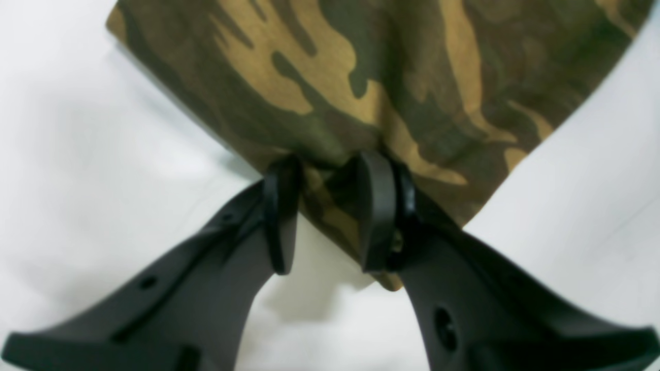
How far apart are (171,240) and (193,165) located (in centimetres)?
3.4

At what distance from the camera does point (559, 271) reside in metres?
0.136

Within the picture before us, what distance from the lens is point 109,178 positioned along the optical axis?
0.121 m

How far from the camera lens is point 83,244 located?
0.417 feet

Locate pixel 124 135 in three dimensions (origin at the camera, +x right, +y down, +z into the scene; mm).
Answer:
(-89, -22, 117)

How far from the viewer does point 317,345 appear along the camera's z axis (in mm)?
131

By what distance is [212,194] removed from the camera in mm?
119

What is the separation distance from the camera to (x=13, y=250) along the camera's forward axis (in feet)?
0.427

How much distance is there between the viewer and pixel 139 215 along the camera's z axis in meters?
0.122

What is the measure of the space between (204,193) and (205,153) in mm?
17

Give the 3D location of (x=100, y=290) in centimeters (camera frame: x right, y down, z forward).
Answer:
(-10.8, 4.7, 12.8)

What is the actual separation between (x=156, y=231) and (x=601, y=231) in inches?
8.10

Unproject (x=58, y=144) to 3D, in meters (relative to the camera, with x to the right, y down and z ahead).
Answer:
(-0.120, -0.019, 0.119)

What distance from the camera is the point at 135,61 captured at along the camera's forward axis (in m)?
0.111

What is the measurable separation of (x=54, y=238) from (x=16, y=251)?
0.076 ft

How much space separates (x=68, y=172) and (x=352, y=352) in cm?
15.1

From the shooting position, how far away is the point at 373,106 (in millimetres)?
114

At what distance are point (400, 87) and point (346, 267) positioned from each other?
79 millimetres
